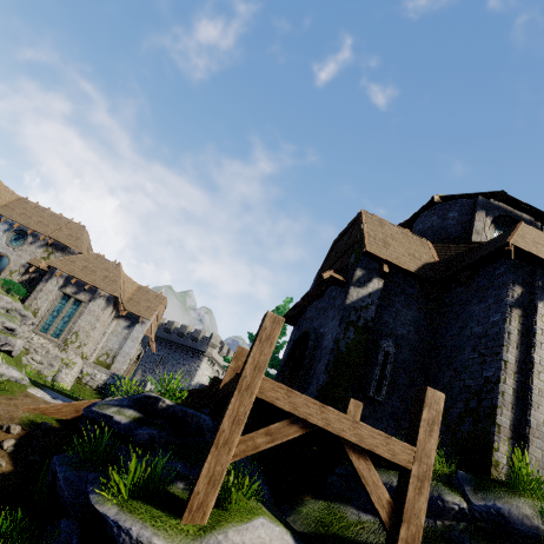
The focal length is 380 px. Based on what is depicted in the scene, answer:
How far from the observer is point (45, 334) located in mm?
28309

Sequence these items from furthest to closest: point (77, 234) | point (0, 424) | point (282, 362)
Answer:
point (77, 234) → point (282, 362) → point (0, 424)

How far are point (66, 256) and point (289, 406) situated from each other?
34.1 metres

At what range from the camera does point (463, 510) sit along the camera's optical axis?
20.9 feet

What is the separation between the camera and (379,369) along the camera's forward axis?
1153 centimetres

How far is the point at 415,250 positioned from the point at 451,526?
992cm

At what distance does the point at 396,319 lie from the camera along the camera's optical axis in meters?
12.4

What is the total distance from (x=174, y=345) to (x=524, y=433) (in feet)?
168

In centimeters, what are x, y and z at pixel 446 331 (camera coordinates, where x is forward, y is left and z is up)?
(1182, -524, -178)

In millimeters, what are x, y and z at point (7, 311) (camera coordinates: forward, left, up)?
(24769, 18221, -2697)

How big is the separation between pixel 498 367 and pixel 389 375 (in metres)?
3.05

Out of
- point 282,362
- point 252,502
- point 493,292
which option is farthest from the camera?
point 282,362

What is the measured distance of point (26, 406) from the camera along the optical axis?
10.3 meters

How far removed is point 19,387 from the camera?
12156 millimetres

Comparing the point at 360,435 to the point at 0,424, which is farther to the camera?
the point at 0,424

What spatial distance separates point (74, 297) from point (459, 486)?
30.1m

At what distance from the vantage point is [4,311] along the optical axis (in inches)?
965

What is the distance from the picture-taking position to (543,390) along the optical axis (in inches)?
352

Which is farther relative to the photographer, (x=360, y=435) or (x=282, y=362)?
(x=282, y=362)

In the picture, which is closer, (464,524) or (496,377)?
(464,524)

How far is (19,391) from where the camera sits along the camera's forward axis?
464 inches

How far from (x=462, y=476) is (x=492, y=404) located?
8.10 ft

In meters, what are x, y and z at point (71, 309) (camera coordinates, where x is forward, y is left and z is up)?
(29.74, 16.44, -3.00)
